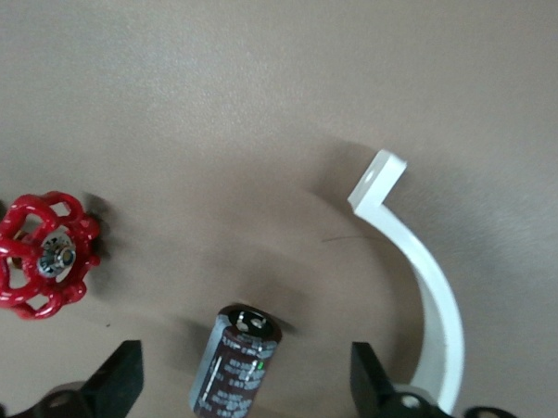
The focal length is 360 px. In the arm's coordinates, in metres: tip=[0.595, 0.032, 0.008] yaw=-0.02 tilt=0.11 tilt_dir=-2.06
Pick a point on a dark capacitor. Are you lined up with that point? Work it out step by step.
Dark capacitor: pixel (235, 365)
Where the gripper would land: (246, 362)
Gap right in the picture ≈ -0.003 m
Gap up in the picture ≈ 0.005 m
Picture right, in the arm's axes = (cos(yaw), sin(yaw)) = (cos(-0.02), sin(-0.02)) = (1.000, -0.020)
Picture up, in the arm's axes = (-sin(yaw), cos(yaw)) = (0.020, 1.000)
Move = gap right × picture right + gap up × picture up = -0.003 × (1.000, -0.020) + 0.005 × (0.020, 1.000) = (-0.003, 0.005) m
Target = tip + move = (0.595, 0.032) + (-0.003, 0.005) = (0.592, 0.037) m
Length of the move = √((-0.003)² + 0.005²) = 0.006 m
Lined up (within 0.02 m)? 0.006 < 0.02, so yes
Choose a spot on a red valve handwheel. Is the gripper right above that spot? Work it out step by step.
Red valve handwheel: pixel (40, 255)
Where the gripper would land: (246, 362)
Gap right in the picture ≈ -0.068 m
Gap up in the picture ≈ 0.060 m
Picture right, in the arm's axes = (cos(yaw), sin(yaw)) = (cos(-0.02), sin(-0.02)) = (1.000, -0.020)
Picture up, in the arm's axes = (-sin(yaw), cos(yaw)) = (0.020, 1.000)
Move = gap right × picture right + gap up × picture up = -0.068 × (1.000, -0.020) + 0.060 × (0.020, 1.000) = (-0.067, 0.061) m
Target = tip + move = (0.595, 0.032) + (-0.067, 0.061) = (0.528, 0.093) m
Length of the move = √((-0.067)² + 0.061²) = 0.091 m
Lined up (within 0.02 m)? 0.091 ≥ 0.02, so no
